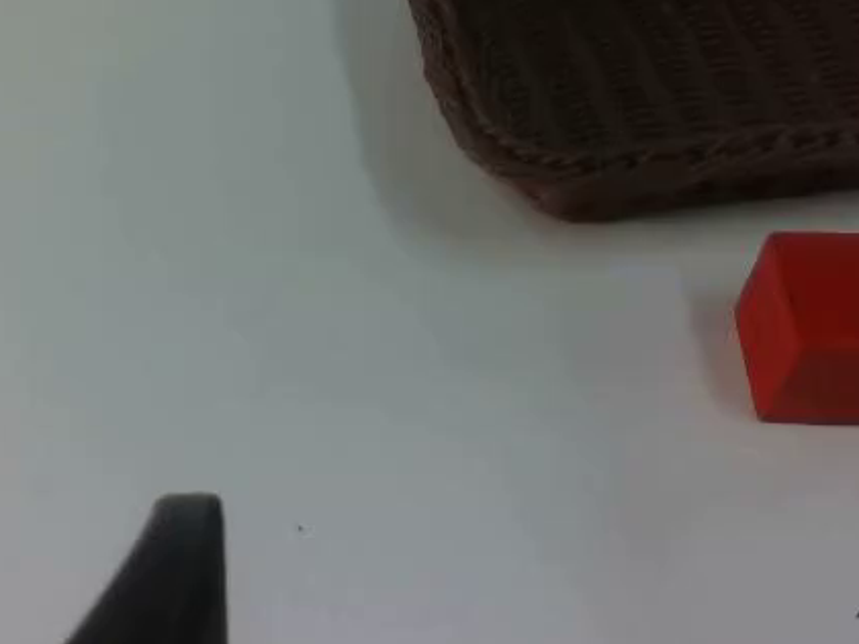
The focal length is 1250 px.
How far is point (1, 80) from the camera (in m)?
0.572
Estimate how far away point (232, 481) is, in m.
0.438
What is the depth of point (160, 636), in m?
0.087
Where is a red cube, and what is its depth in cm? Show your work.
Location: (823, 330)
Edges: (819, 234), (819, 424)
Apparent span = 424 - 234 = 190 px
Real span ≈ 6.6 cm
Distance = focal length * real span / apparent span = 1250 * 6.6 / 190 = 43.4 cm
